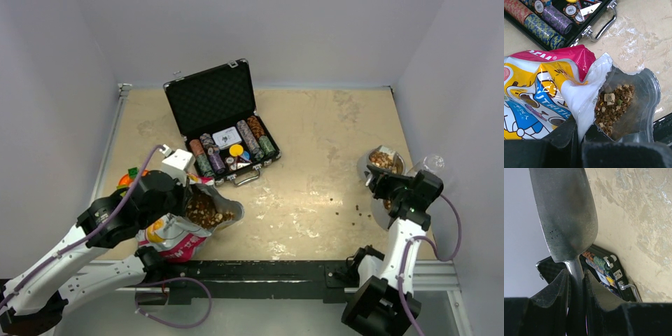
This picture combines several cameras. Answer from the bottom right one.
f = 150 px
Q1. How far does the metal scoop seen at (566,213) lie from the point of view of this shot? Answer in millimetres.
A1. About 87 mm.

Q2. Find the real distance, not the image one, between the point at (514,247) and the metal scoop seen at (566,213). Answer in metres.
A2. About 0.648 m.

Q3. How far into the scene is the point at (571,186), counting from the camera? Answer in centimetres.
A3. About 8.5 cm.

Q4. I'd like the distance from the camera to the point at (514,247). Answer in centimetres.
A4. About 65.4 cm.

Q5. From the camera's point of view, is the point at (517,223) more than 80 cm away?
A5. Nope.

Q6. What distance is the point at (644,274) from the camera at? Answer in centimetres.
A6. About 37.8 cm.

